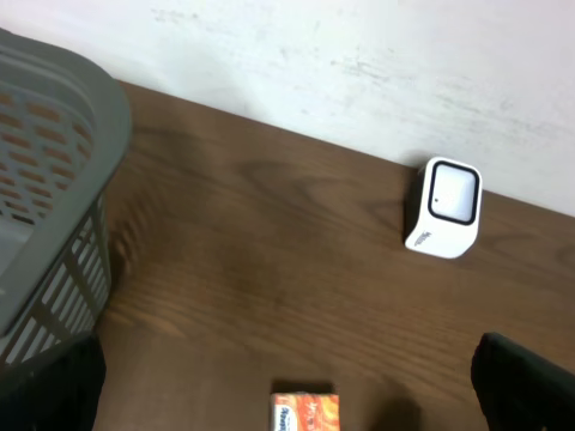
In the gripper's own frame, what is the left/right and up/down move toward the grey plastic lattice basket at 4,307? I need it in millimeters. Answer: Left by 131 mm / down by 46 mm.
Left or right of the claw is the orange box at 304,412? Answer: Right.
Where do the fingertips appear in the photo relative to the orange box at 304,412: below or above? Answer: Above.
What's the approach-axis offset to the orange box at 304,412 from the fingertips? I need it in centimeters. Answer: 20.2 cm.
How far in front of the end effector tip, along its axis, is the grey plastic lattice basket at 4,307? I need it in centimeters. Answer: 7.2 cm.
